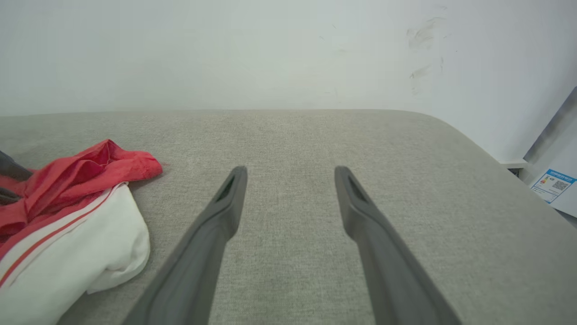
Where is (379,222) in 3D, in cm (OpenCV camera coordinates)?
(3.1, 2.1, 7.3)

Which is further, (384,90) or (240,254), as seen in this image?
(384,90)

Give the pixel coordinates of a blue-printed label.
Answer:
(552, 184)

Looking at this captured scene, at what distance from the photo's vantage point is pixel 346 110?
16.30 inches

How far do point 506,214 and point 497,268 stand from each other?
7.7 centimetres

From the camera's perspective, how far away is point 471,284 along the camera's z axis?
6.19 inches

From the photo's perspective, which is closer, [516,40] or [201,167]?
[201,167]

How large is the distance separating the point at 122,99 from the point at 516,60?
101.8 cm

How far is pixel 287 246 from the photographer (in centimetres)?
17.4

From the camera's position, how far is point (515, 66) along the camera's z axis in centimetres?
54.7

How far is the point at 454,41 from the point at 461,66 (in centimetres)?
7.3

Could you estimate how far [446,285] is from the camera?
15.6cm

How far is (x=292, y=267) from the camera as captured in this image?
0.529 feet

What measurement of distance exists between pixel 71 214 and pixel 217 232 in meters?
0.186

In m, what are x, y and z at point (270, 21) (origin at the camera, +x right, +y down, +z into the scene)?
(-0.036, -0.297, 0.466)

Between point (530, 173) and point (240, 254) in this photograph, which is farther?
point (530, 173)

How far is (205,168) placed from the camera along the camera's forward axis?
0.800ft

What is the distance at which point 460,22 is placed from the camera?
1.591 feet

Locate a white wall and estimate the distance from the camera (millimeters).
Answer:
(271, 54), 504 millimeters

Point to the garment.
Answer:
(80,189)
